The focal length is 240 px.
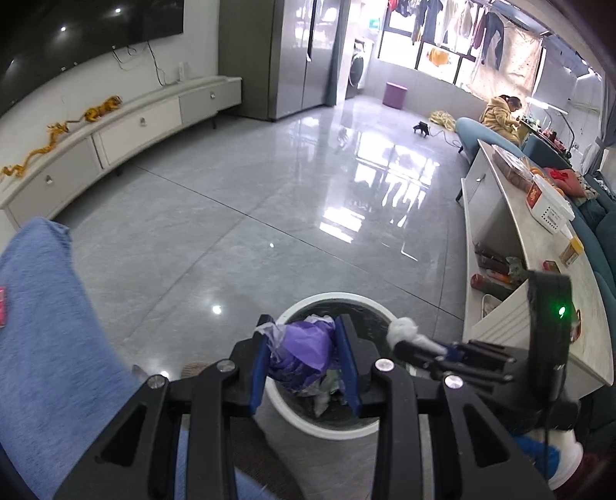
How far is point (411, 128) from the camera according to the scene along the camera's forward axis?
2092 millimetres

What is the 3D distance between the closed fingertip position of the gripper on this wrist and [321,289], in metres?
0.598

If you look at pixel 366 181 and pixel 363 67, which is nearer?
pixel 366 181

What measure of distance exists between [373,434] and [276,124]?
75.82 inches

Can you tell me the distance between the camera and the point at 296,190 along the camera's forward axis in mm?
1036

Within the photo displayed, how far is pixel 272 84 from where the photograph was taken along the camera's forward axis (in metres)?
1.364

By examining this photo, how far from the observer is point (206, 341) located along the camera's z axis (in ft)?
1.890

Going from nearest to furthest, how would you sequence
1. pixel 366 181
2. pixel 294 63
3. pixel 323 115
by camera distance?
pixel 366 181 → pixel 294 63 → pixel 323 115

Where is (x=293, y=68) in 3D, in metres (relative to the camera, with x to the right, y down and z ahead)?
(-0.091, -1.454, 1.370)

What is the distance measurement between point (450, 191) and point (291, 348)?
62.14 inches

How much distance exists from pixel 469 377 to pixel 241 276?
2.226 ft

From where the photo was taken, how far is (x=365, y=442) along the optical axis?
442 millimetres

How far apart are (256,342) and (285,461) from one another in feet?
1.761

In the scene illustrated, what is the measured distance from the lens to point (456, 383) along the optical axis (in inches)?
2.36

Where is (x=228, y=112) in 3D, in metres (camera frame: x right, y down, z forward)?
(-0.654, -1.261, 1.673)

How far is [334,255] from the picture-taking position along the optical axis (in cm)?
81.4

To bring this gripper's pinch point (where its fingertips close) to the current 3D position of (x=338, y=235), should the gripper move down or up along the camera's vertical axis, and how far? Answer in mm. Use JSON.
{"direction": "up", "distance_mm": 126}

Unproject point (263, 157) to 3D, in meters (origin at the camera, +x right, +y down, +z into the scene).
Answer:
(-0.234, -0.566, 1.222)

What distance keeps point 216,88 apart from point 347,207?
1295mm

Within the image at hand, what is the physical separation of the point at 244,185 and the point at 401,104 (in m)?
2.946

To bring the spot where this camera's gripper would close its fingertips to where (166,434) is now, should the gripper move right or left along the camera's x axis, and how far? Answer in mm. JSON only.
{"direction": "left", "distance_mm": 42}

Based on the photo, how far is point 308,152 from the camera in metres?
1.313

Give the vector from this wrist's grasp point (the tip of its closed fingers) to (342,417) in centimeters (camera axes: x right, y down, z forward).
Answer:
(7.2, 27.4, 25.5)

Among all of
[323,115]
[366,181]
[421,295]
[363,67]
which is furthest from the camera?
[363,67]

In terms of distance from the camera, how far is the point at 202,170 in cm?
110.9

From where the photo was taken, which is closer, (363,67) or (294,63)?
(294,63)

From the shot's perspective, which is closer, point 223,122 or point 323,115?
point 223,122
